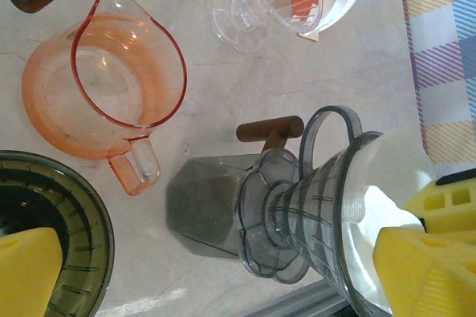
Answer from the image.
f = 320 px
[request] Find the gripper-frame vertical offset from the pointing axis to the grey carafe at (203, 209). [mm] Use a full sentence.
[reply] In the gripper's frame, the vertical correction needed to align with the grey carafe at (203, 209) is 90 millimetres down.
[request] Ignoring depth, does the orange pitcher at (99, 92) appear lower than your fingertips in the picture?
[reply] No.
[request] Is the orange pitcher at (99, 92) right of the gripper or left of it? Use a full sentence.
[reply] Relative to the end effector, the orange pitcher at (99, 92) falls on the left.
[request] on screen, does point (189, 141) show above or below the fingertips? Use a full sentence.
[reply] In the frame, point (189, 141) is above the fingertips.
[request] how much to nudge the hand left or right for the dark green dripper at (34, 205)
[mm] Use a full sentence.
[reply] The TCP must translate sideways to align with the dark green dripper at (34, 205), by 107 millimetres left.
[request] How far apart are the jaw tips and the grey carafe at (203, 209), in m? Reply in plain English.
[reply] Straight-line range from the fingertips to the grey carafe at (203, 209): 0.151 metres.
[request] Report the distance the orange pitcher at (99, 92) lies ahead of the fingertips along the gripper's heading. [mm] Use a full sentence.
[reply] Ignoring sideways offset, the orange pitcher at (99, 92) is ahead of the fingertips along the gripper's pointing direction by 180 millimetres.
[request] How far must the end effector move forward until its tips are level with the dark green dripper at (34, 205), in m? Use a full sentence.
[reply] Looking down the gripper's axis, the fingertips are behind the dark green dripper at (34, 205) by 0.077 metres.
